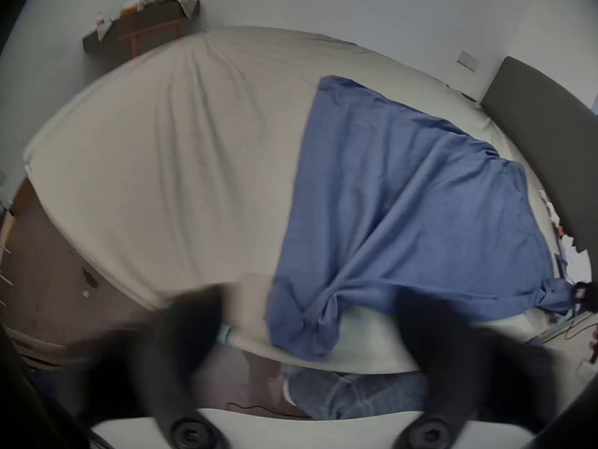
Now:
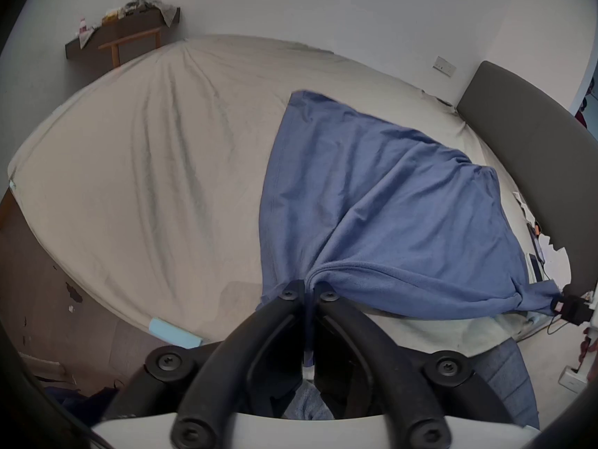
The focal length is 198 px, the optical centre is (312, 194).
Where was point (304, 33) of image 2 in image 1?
[326, 25]
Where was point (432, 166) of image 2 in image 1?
[463, 156]
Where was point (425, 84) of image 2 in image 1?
[449, 79]
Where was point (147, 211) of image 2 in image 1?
[171, 186]
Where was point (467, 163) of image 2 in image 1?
[496, 157]
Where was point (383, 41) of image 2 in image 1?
[406, 33]
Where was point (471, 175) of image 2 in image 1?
[500, 169]
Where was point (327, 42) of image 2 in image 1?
[350, 34]
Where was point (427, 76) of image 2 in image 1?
[450, 70]
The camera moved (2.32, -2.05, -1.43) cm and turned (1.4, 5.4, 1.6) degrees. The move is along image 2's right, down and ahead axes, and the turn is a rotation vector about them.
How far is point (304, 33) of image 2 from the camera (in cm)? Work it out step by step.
Same point in image 1: (326, 25)
Lens distortion: too large to triangulate
Depth ≈ 103.6 cm
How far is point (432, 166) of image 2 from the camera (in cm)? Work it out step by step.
Same point in image 1: (463, 156)
Lens distortion: too large to triangulate
Depth ≈ 39.6 cm
